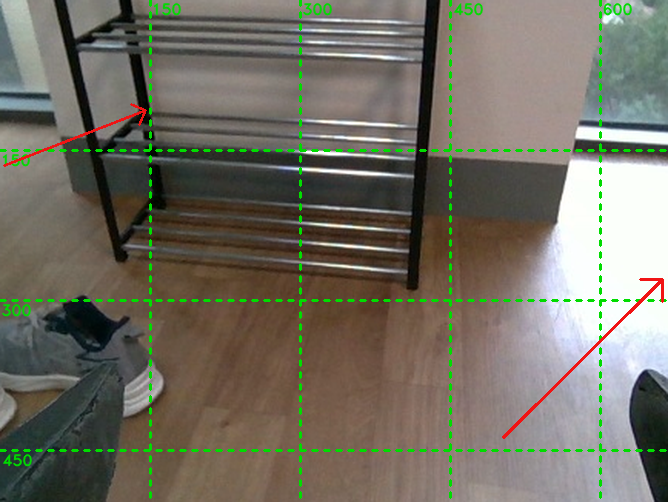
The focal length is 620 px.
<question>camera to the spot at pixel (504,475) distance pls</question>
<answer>Depth: 68.1 cm.</answer>
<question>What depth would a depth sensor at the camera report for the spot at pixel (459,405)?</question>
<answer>Somewhere near 76.3 cm.</answer>
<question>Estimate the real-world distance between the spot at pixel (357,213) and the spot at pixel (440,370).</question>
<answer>About 42.7 cm.</answer>
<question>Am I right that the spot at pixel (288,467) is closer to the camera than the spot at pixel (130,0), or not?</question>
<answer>yes</answer>
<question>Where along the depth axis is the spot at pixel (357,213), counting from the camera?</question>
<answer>I'd estimate 116.1 cm.</answer>
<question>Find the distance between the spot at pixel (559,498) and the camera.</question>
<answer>Roughly 65.6 cm from the viewpoint.</answer>
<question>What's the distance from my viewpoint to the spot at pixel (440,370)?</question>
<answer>Approximately 81.4 cm.</answer>
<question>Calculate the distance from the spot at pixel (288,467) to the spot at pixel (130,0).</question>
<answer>My estimate is 76.5 cm.</answer>
